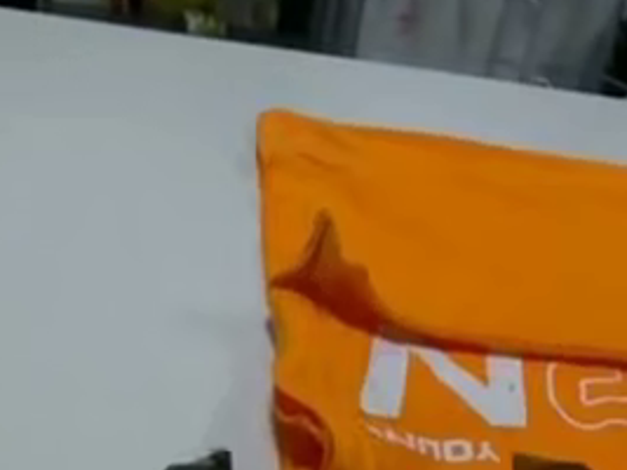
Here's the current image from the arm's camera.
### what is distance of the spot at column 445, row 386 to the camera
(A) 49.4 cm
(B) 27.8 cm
(B)

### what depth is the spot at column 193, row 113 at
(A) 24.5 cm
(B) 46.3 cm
(B)

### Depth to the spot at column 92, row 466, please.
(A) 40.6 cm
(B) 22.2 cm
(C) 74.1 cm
(B)

